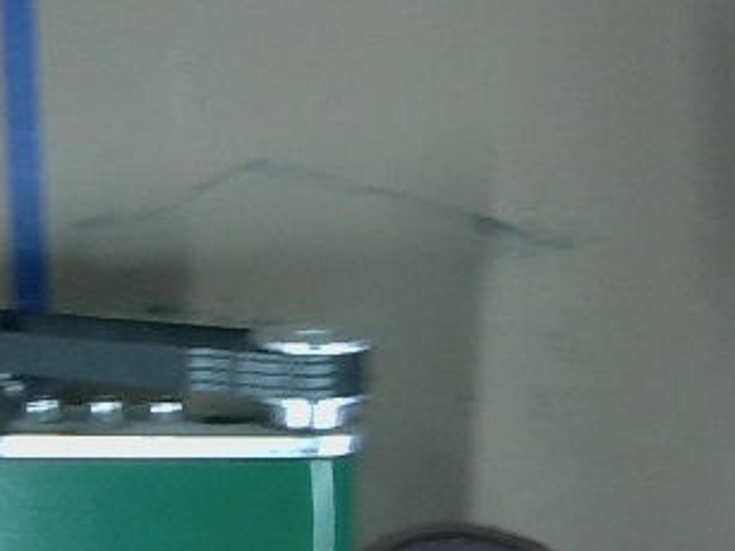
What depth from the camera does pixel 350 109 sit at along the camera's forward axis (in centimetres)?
30.8

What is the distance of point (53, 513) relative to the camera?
0.252 metres

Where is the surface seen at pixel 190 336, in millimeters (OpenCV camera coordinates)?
(-42, 14, 262)

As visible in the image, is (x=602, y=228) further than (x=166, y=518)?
Yes

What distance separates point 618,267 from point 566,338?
25mm

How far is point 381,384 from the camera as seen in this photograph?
319mm

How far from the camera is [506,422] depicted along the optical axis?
32.2 centimetres

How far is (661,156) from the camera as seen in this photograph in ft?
1.023

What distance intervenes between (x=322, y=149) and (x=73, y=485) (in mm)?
115

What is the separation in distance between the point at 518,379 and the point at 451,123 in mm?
76

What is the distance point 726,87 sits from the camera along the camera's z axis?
0.309 meters

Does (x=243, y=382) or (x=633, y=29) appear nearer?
(x=243, y=382)

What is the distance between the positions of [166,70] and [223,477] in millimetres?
118

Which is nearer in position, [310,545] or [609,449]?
[310,545]

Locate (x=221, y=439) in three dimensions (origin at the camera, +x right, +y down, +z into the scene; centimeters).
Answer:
(-3.2, 3.6, 24.6)

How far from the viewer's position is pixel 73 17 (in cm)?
30.3

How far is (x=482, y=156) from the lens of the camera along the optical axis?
311 millimetres

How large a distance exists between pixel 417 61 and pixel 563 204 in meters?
0.058

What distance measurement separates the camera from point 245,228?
0.312 meters

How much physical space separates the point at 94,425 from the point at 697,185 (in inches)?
6.99

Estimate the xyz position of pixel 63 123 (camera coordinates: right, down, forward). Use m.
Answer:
(-0.084, -0.042, 0.307)
